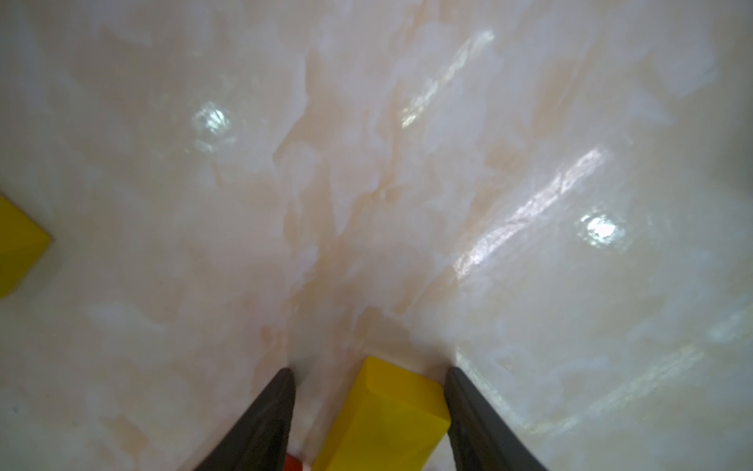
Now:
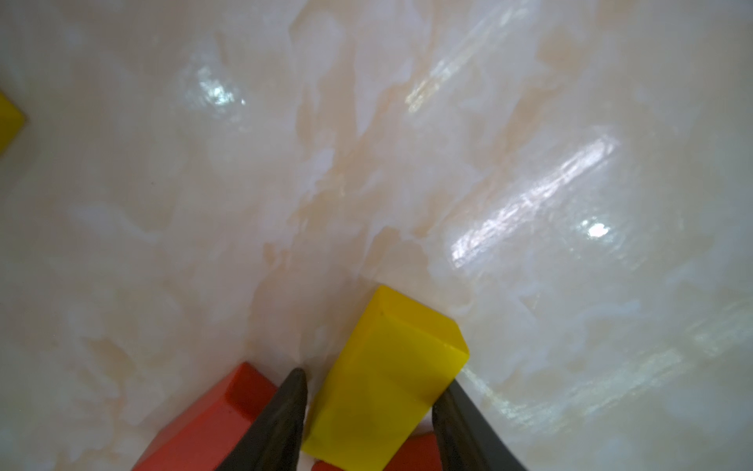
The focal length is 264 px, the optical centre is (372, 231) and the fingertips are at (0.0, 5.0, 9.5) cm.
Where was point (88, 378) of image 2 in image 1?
[105, 453]
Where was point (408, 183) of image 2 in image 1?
[384, 270]
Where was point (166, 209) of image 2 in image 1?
[172, 304]
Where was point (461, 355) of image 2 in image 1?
[443, 423]
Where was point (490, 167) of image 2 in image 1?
[456, 251]
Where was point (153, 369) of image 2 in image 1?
[165, 441]
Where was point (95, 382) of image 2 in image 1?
[112, 455]
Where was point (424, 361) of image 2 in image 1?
[410, 431]
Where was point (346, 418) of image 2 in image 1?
out of view
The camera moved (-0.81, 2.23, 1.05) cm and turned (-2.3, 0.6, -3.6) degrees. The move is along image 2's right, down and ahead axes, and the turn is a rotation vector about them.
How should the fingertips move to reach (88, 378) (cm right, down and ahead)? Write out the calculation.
Same point in image 1: (105, 453)
Lens distortion: small, but non-square pixels can throw off triangulation
Estimated depth ~ 10.3 cm
Right of the camera ~ -11.1 cm
Down from the camera ~ 5.4 cm
From the fingertips = (right, down, depth) - fingertips = (-11.1, 5.4, 10.3) - (0.0, 5.0, 9.5) = (-11.1, 0.4, 0.8) cm
Between the fingers? no
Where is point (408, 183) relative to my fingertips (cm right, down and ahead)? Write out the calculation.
Same point in image 1: (384, 270)
Lens distortion: small, but non-square pixels can throw off triangulation
Estimated depth ~ 7.9 cm
Right of the camera = (x - centre x) * depth / focal length = (408 - 372) * 7.9 / 264 = 1.1 cm
Down from the camera = (y - centre y) * depth / focal length = (183 - 231) * 7.9 / 264 = -1.4 cm
From the fingertips = (right, down, depth) - fingertips = (1.1, -1.4, 7.9) - (0.0, 5.0, 9.5) = (1.1, -6.4, -1.6) cm
Between the fingers? no
